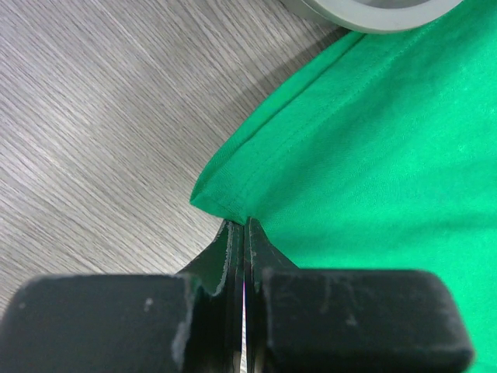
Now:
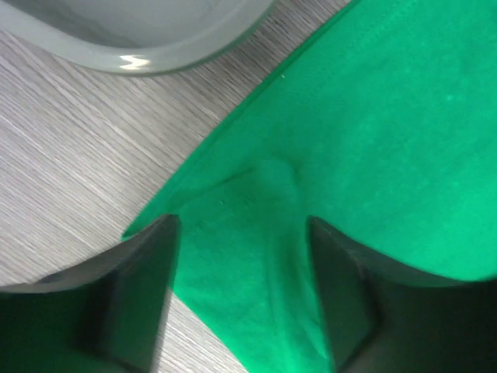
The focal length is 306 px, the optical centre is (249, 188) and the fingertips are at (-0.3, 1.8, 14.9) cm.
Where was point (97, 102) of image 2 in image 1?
[236, 47]
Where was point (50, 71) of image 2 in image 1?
[197, 8]
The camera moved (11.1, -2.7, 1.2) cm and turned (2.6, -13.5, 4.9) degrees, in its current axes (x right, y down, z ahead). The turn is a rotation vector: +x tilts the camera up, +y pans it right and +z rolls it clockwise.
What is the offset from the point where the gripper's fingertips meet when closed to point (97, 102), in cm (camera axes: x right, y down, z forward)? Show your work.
Same point in image 1: (236, 47)
Lens distortion: small
Without the rotation = (236, 47) rotated by (-2.6, 13.5, -4.9) degrees = (297, 60)
Disparity in x = 297 - 97 = 200 px
Pixels from centre = 297 - 249 = 48 px
Depth = (focal length * move right - pixels from centre * move ahead) / disparity = (306 * 11.1 - 48 * 1.2) / 200 = (3396.6 - 57.6) / 200 = 3339 / 200 = 16.7 cm
Right of the camera = (x - centre x) * depth / focal length = (97 - 249) * 16.7 / 306 = -8.3 cm
Down from the camera = (y - centre y) * depth / focal length = (102 - 188) * 16.7 / 306 = -4.7 cm
Offset = (right, down, depth) - fingertips = (-8.3, -4.7, 16.7) - (-0.3, 1.8, 14.9) = (-8.0, -6.5, 1.8) cm
Is that point where the fingertips would close? no
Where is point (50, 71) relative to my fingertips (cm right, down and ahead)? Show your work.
Same point in image 1: (197, 8)
Lens distortion: small
Without the rotation = (197, 8) rotated by (-2.6, 13.5, -4.9) degrees = (256, 31)
Disparity in x = 256 - 50 = 206 px
Pixels from centre = 256 - 249 = 7 px
Depth = (focal length * move right - pixels from centre * move ahead) / disparity = (306 * 11.1 - 7 * 1.2) / 206 = (3396.6 - 8.4) / 206 = 3388.2 / 206 = 16.4 cm
Right of the camera ~ -10.8 cm
Down from the camera ~ -6.4 cm
Offset = (right, down, depth) - fingertips = (-10.8, -6.4, 16.4) - (-0.3, 1.8, 14.9) = (-10.5, -8.2, 1.5) cm
Is that point where the fingertips would close? no
